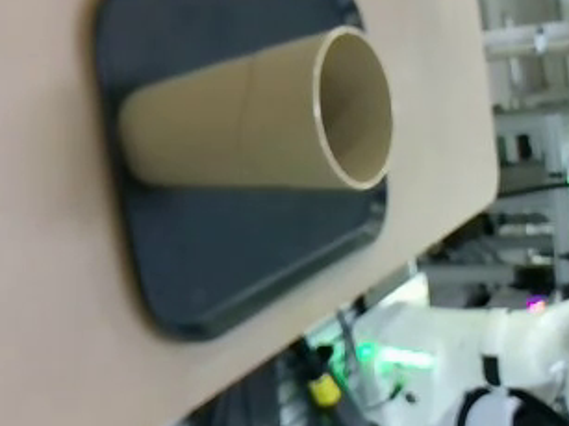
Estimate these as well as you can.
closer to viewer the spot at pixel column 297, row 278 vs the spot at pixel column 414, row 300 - the spot at pixel column 297, row 278
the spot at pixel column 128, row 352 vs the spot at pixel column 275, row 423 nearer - the spot at pixel column 128, row 352
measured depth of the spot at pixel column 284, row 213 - 568 mm
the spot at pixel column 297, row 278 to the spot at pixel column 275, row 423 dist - 264 mm
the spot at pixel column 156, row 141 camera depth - 396 mm
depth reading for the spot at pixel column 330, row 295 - 621 mm
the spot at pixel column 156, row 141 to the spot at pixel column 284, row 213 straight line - 193 mm
